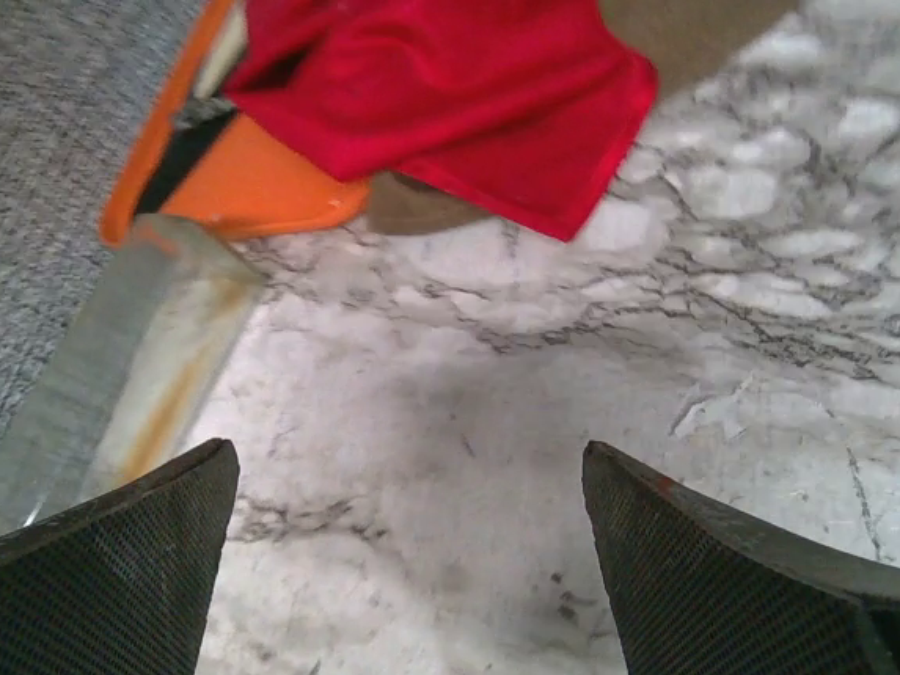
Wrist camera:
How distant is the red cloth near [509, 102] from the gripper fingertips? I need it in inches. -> 6.5 inches
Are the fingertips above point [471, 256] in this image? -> no
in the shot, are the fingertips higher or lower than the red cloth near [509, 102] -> lower
